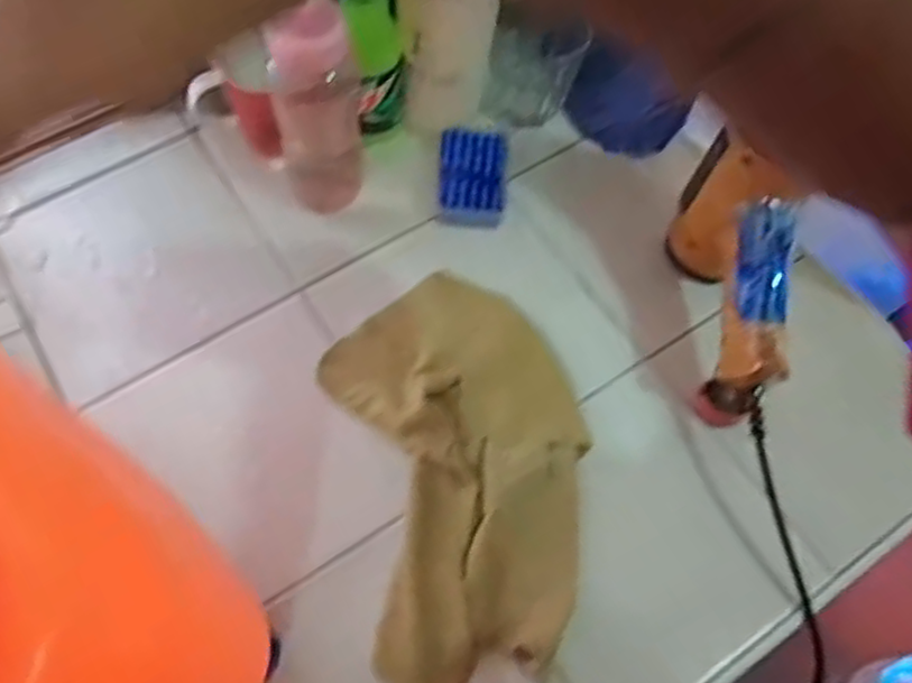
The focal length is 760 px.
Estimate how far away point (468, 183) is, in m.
0.653
